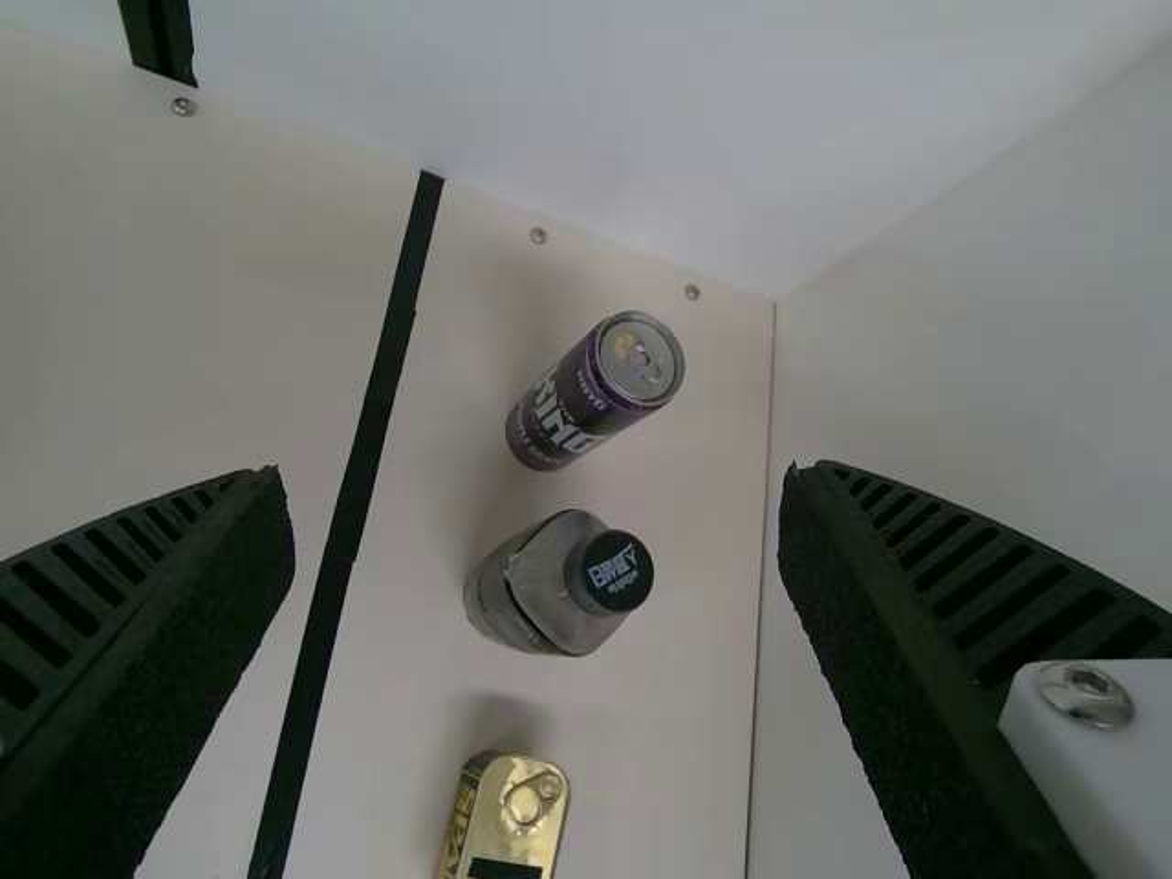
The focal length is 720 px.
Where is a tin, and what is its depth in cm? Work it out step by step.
Location: (504, 819)
Edge pixels: (451, 811), (561, 831)
Apparent size = sqrt((561 - 451)^2 + (831 - 811)^2) = 112 px
Physical size: about 6.4 cm
Depth = focal length * physical size / apparent size = 720 * 6.4 / 112 = 41.1 cm
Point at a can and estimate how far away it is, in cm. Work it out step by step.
Location: (596, 389)
Edge pixels: (567, 352), (617, 433)
Apparent size = sqrt((617 - 567)^2 + (433 - 352)^2) = 95 px
Physical size: about 5.4 cm
Depth = focal length * physical size / apparent size = 720 * 5.4 / 95 = 40.9 cm
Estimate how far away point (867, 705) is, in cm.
8.3
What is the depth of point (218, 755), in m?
0.389
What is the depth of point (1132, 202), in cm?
36.2
